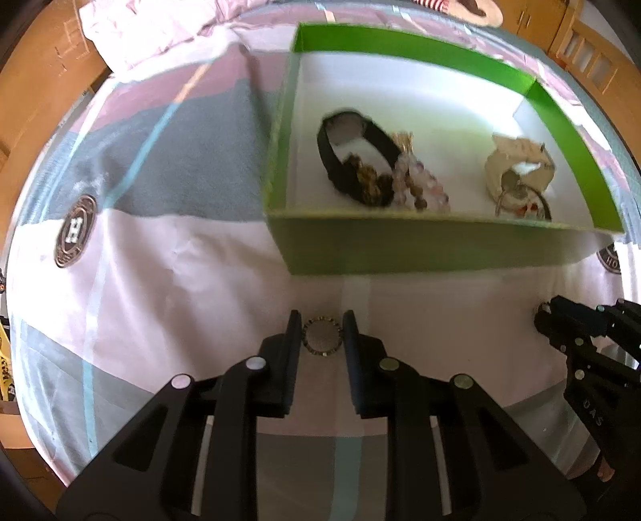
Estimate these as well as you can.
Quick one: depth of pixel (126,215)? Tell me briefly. 15.6 cm.
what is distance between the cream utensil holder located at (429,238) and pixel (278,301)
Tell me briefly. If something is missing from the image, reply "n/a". n/a
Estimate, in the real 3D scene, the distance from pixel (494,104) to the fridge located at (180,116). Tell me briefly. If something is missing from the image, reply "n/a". n/a
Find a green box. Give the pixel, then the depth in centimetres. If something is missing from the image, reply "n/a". (400,244), 9.9 cm
